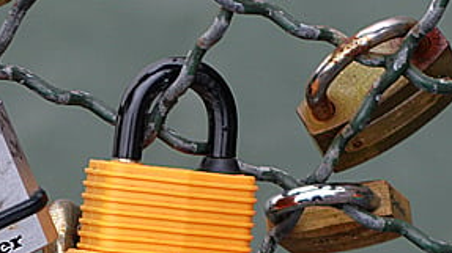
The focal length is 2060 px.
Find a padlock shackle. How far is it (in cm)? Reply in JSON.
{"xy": [210, 99], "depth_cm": 50.1}
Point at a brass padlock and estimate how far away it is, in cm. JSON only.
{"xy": [358, 80], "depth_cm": 52.4}
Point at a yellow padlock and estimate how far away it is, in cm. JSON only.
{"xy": [166, 225], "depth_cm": 47.8}
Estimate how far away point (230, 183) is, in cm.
48.5
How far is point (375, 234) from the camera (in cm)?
52.8
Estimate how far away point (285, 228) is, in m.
0.524
